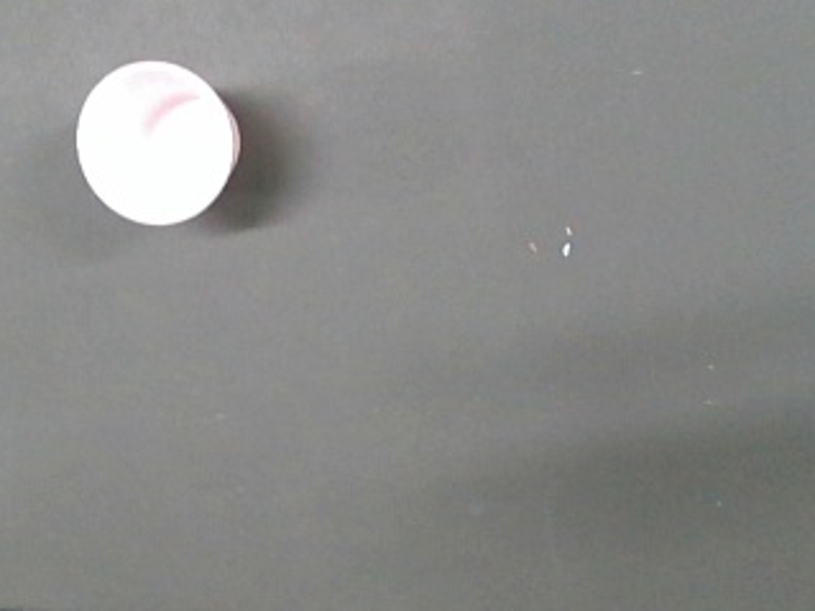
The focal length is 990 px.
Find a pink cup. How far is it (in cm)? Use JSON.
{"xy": [159, 144], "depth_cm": 48.9}
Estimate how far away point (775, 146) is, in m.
0.553
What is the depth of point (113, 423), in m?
0.592
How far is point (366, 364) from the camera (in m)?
0.584
